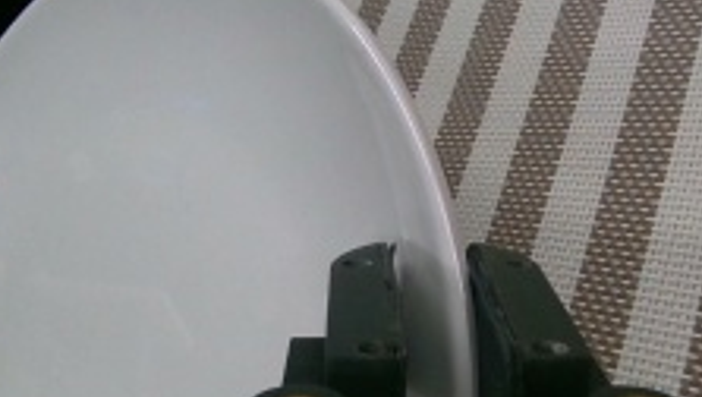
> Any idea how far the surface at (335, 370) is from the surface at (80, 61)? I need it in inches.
6.0 inches.
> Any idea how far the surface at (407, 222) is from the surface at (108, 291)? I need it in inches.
4.2 inches.
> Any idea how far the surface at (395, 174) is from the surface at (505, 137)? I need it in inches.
2.5 inches.
